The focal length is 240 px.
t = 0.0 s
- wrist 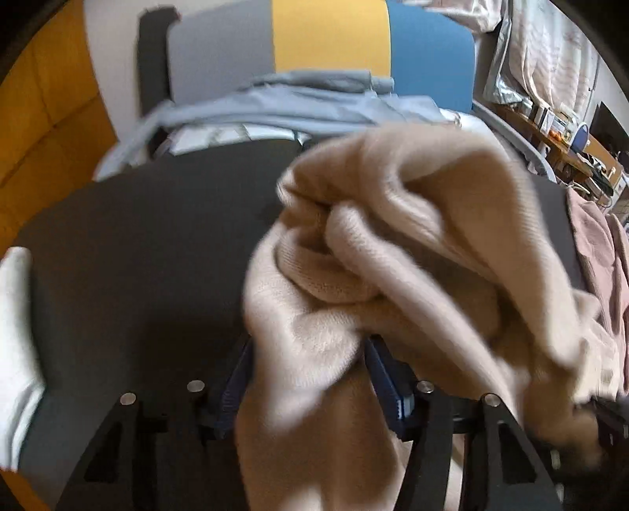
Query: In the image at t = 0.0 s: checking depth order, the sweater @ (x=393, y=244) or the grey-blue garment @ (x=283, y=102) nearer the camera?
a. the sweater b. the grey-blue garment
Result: a
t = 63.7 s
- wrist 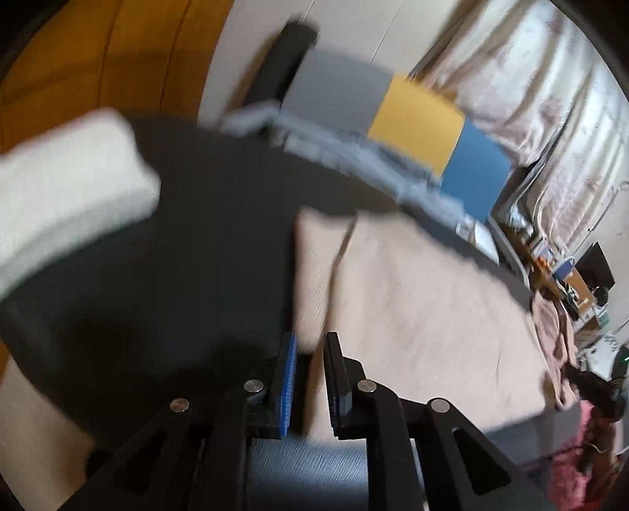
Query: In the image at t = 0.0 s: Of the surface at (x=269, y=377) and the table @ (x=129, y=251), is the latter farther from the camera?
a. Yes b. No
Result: a
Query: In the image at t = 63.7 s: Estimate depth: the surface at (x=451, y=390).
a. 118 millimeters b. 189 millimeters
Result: b
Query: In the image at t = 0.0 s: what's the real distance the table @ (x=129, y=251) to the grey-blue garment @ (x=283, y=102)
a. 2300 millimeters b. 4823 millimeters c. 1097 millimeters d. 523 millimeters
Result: d
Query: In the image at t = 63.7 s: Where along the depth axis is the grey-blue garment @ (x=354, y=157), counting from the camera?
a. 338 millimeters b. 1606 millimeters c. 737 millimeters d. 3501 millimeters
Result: c
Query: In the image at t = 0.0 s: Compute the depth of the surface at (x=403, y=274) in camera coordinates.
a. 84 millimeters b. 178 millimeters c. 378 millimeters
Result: a
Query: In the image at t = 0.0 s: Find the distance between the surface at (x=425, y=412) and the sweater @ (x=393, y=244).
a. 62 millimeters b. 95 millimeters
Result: a
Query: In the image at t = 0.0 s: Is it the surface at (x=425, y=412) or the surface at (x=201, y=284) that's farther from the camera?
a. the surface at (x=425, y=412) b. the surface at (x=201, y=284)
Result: b
